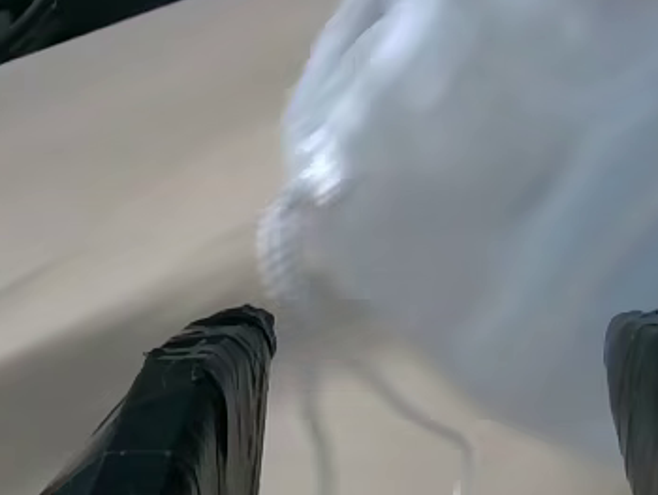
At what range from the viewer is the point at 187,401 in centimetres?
7.0

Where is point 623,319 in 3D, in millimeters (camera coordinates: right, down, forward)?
(39, 10, 97)

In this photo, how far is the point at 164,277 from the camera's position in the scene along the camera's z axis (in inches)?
13.48

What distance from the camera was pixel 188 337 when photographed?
8.8cm

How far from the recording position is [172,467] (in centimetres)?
6.3

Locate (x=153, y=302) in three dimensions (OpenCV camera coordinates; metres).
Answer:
(-0.078, 0.024, 0.332)

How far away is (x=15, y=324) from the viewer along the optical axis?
34.1cm

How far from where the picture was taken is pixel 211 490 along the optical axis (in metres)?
0.068

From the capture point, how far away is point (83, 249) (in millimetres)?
370

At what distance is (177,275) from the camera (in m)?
0.340

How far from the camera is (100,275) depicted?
353 mm
